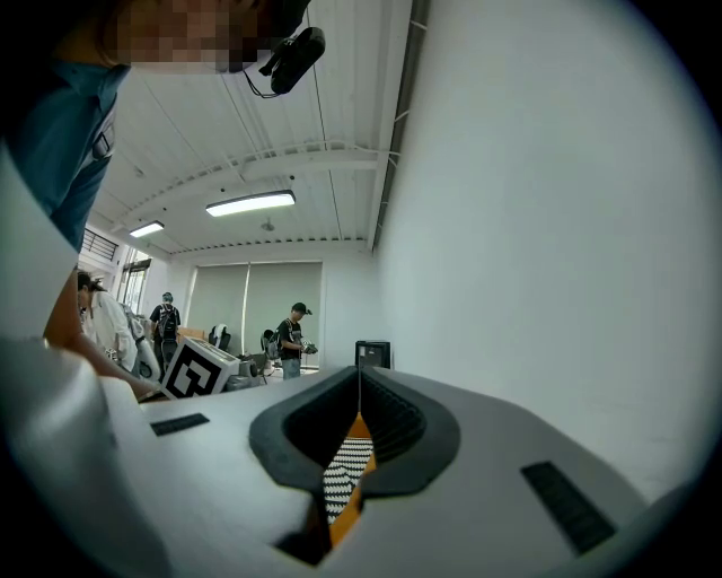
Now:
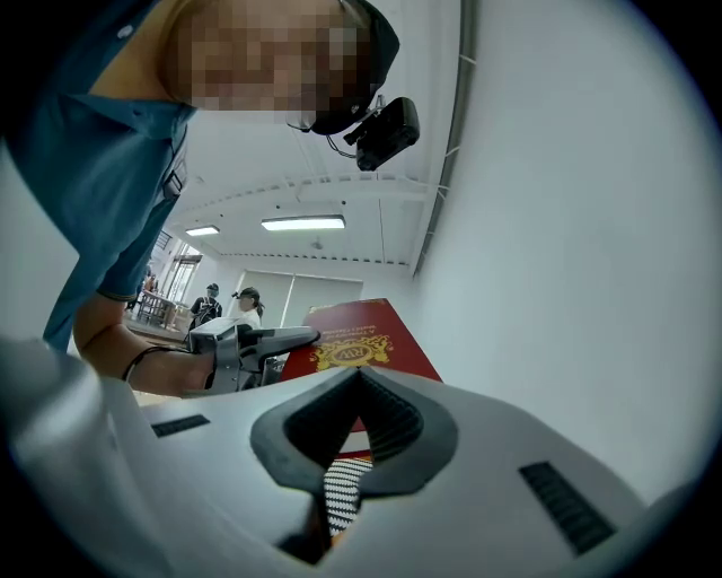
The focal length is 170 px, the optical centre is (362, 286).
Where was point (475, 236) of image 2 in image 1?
[427, 194]
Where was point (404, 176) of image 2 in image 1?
[354, 145]
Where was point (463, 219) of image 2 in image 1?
[414, 181]
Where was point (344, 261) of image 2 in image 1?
[300, 242]
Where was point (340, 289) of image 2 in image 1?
[299, 272]
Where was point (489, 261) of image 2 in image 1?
[441, 215]
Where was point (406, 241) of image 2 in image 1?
[361, 214]
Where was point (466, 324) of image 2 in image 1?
[426, 284]
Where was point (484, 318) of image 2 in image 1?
[443, 273]
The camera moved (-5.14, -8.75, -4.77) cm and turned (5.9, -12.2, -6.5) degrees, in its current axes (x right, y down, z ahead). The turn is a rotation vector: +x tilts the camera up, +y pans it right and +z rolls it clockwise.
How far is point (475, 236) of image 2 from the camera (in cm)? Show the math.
In image 1: (427, 194)
Lens distortion: too large to triangulate
Depth by eye ≈ 83.3 cm
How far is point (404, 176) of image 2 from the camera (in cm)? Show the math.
In image 1: (354, 145)
Lens distortion: too large to triangulate
Depth by eye ≈ 148.0 cm
